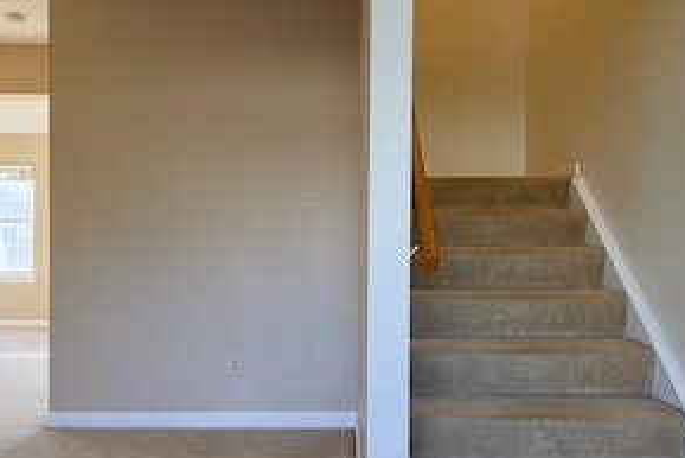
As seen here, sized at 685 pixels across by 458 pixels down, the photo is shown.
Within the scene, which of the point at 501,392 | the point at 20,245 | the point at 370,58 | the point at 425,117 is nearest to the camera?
the point at 370,58

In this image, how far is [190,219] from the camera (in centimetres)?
418

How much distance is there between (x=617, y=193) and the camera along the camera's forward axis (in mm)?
3244

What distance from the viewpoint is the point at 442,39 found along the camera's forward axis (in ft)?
16.2

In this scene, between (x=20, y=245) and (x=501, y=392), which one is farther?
(x=20, y=245)

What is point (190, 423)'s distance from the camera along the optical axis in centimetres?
407

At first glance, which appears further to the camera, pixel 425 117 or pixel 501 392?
pixel 425 117

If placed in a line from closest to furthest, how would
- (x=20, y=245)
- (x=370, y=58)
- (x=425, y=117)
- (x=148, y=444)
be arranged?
1. (x=370, y=58)
2. (x=148, y=444)
3. (x=425, y=117)
4. (x=20, y=245)

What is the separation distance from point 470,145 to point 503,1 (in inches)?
40.7

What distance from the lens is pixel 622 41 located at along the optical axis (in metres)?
3.15

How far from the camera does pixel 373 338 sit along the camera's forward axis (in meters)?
2.17

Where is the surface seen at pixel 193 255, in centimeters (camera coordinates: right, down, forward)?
(-84, 16, 417)

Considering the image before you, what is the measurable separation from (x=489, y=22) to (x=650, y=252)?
8.42 feet

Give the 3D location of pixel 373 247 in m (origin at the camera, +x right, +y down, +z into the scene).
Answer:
(0.10, 0.06, 2.18)

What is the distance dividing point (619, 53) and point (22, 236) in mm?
8384

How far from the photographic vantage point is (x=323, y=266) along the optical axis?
4120mm

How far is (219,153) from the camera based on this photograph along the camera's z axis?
13.8ft

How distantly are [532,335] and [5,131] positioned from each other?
826 cm

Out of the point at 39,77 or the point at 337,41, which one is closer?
the point at 337,41

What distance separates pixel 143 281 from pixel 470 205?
1.91m

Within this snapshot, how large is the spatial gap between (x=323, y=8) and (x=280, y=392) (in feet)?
7.28

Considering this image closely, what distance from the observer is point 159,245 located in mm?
4174

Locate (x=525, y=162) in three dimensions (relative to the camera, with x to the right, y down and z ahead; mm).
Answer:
(1258, -446, 4800)
